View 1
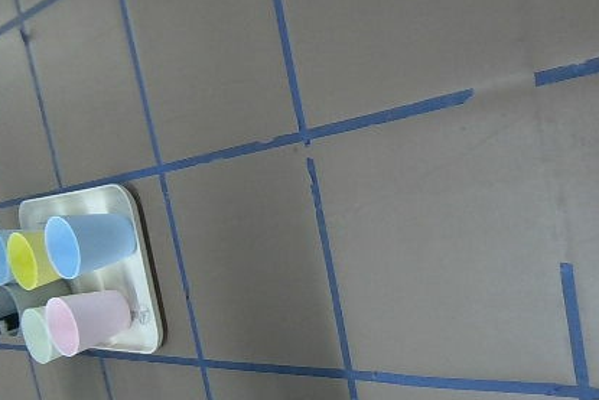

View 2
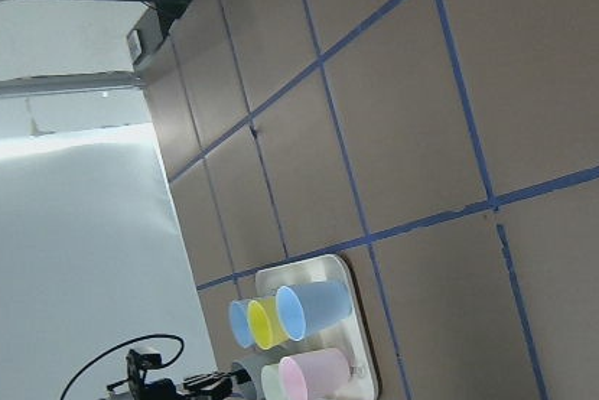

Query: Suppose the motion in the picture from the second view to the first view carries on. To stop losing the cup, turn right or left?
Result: Left.
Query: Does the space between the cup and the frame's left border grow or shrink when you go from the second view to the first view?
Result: Shrink.
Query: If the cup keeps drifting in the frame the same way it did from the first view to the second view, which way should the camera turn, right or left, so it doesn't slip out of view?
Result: Right.
